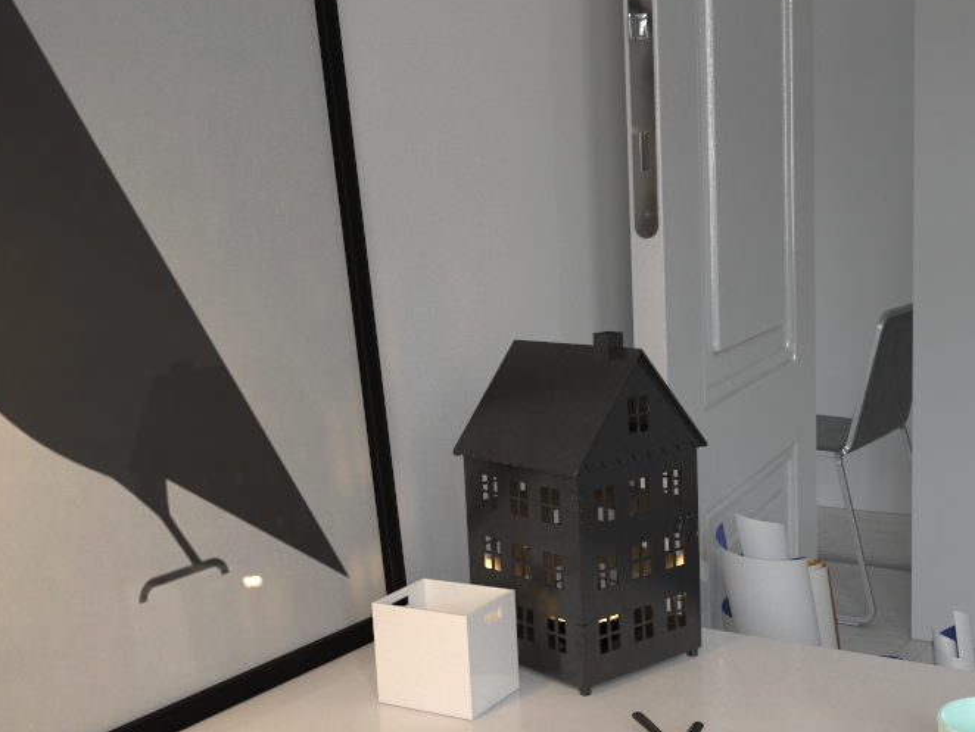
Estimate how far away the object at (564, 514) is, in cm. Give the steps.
Endpoints: (582, 344), (582, 693)
Actual span ≈ 26.0 cm
Apparent span = 693 − 344 = 349 px
Focal length ≈ 1310 px
Depth = focal length × actual span / apparent span = 1310 × 26.0 / 349 = 97.6 cm
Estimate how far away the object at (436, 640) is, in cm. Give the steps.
Endpoints: (375, 649), (517, 649)
Actual span ≈ 10.1 cm
Apparent span = 517 − 375 = 142 px
Depth = focal length × actual span / apparent span = 1310 × 10.1 / 142 = 93.2 cm
